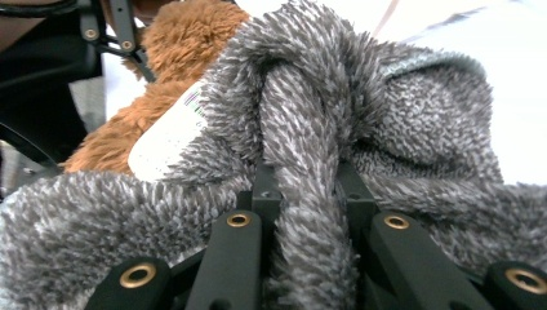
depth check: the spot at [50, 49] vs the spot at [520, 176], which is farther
spot at [50, 49]

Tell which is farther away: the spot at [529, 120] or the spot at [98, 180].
spot at [529, 120]

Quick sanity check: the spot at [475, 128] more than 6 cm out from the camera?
yes

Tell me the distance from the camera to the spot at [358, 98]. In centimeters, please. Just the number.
9.0

